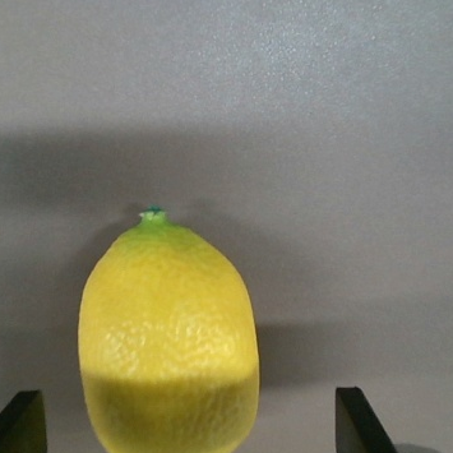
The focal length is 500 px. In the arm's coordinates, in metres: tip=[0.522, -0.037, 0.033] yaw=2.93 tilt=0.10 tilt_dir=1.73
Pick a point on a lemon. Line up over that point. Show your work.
Lemon: at (169, 341)
Going straight down, the gripper lands at: (191, 396)
Gap right in the picture ≈ -0.005 m
Gap up in the picture ≈ 0.028 m
Picture right, in the arm's axes = (cos(yaw), sin(yaw)) = (cos(2.93), sin(2.93)) = (-0.978, 0.210)
Picture up, in the arm's axes = (-sin(yaw), cos(yaw)) = (-0.210, -0.978)
Move = gap right × picture right + gap up × picture up = -0.005 × (-0.978, 0.210) + 0.028 × (-0.210, -0.978) = (-0.001, -0.028) m
New position = tip + move = (0.522, -0.037) + (-0.001, -0.028) = (0.521, -0.065) m
Length of the move = √((-0.001)² + (-0.028)²) = 0.028 m
Lined up already (within 0.02 m)? 0.028 ≥ 0.02, so no
